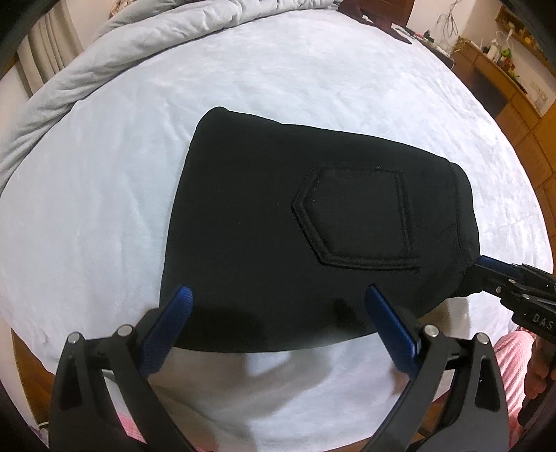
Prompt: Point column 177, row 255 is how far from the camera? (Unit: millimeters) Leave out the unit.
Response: 154

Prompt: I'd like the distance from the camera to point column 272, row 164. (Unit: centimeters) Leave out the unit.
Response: 18.4

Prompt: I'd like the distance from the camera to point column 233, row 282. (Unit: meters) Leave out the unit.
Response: 0.144

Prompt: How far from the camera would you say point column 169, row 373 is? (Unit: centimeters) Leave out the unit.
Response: 15.4

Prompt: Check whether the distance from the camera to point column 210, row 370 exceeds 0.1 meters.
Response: Yes.

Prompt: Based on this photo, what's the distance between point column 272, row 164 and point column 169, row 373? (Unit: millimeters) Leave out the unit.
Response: 223

